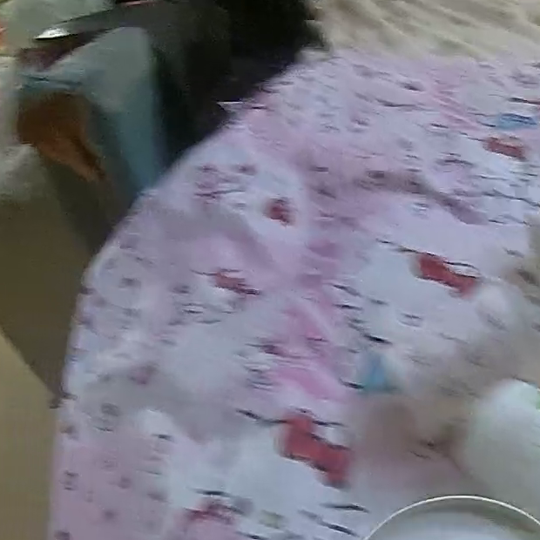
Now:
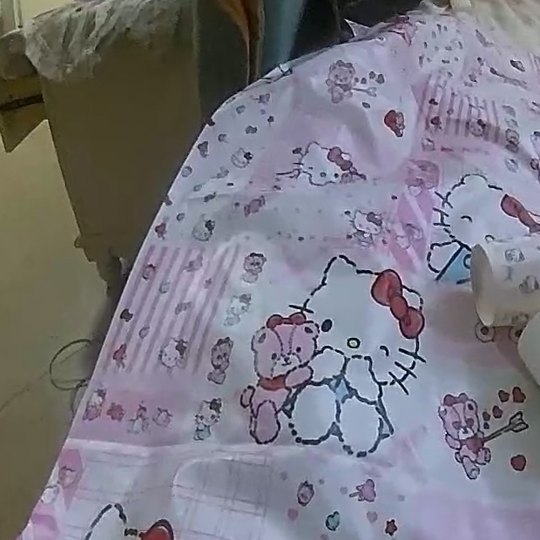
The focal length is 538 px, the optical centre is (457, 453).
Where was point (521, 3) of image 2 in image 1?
[404, 15]
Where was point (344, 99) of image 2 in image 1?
[215, 208]
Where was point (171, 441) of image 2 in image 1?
out of view
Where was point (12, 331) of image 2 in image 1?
[23, 501]
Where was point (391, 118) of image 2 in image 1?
[273, 207]
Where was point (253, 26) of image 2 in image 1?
[95, 164]
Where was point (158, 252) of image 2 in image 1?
[75, 455]
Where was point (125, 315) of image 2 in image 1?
[63, 536]
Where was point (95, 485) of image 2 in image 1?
out of view
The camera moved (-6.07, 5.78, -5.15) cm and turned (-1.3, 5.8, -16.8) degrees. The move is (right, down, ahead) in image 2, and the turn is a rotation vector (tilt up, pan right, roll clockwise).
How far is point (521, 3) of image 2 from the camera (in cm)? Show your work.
Same point in image 1: (404, 15)
Lens distortion: too large to triangulate
Depth by eye ≈ 85.0 cm
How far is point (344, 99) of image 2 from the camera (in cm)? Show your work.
Same point in image 1: (215, 208)
Lens distortion: too large to triangulate
Depth by eye ≈ 38.3 cm
